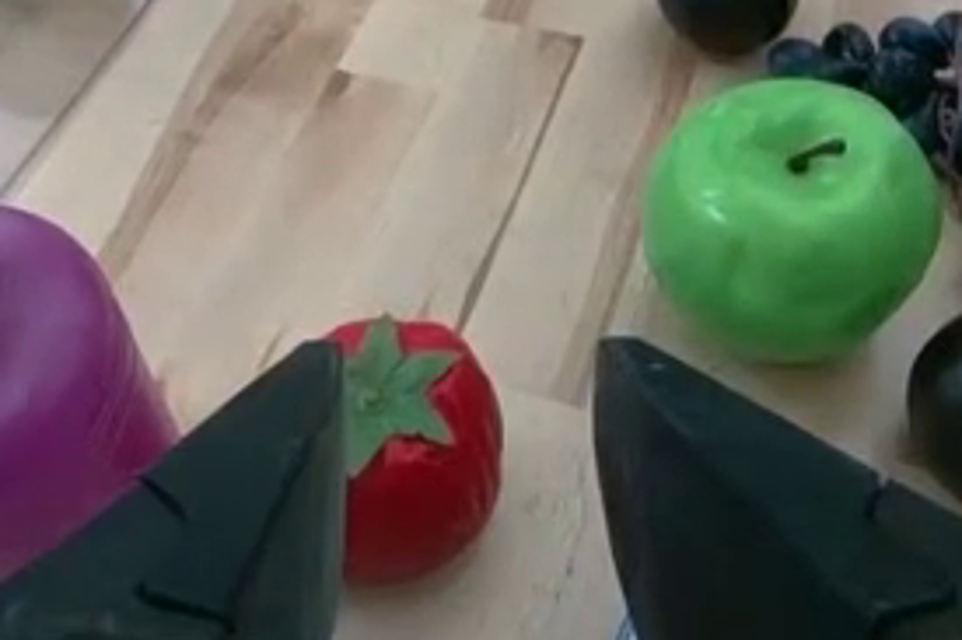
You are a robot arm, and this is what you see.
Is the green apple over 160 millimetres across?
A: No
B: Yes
A: No
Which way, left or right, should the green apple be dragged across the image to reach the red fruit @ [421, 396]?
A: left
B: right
A: left
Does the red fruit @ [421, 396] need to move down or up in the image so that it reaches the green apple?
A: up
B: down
A: up
